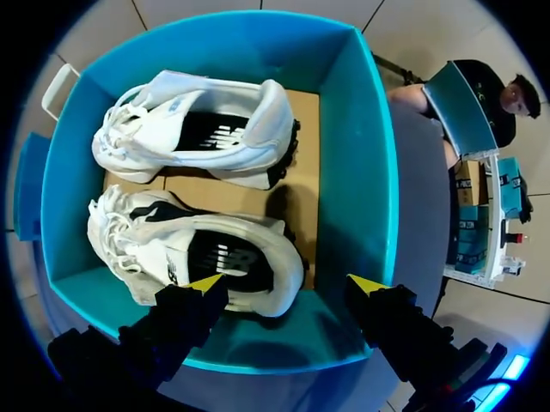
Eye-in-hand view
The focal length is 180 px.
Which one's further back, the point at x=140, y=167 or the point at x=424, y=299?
the point at x=424, y=299
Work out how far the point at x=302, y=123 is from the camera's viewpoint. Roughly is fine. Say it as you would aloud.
twenty-three centimetres
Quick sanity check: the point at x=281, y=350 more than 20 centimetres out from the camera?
no
